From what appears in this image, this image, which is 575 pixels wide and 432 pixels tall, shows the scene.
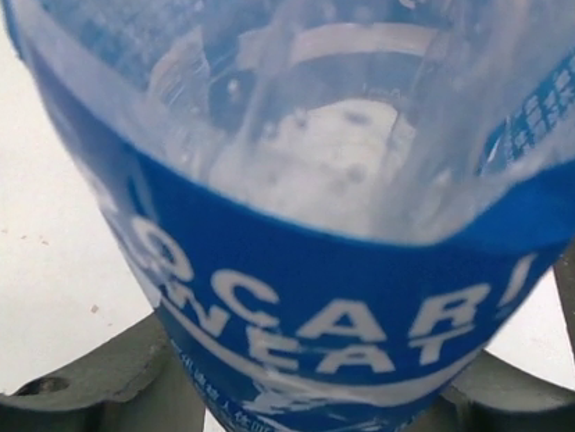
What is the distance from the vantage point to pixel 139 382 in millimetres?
79

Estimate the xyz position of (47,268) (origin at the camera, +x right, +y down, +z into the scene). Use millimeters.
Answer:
(-143, 32, 327)

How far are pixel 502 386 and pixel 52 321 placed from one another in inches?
11.58

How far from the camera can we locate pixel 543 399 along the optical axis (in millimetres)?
68

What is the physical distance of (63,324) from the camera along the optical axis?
0.31 metres

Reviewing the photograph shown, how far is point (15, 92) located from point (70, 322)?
0.17m

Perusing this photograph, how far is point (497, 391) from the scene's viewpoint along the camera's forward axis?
73 millimetres

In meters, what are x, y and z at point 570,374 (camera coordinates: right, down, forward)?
(0.132, 0.074, 0.248)

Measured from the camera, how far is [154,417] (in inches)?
3.27

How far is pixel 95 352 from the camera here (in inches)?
3.67

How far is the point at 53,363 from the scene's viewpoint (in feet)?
1.00

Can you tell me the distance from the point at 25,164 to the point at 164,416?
31.4 cm

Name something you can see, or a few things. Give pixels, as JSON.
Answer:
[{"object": "Pocari Sweat bottle", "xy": [339, 231]}]

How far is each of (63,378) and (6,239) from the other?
29.6 centimetres

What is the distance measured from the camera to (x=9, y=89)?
1.250ft
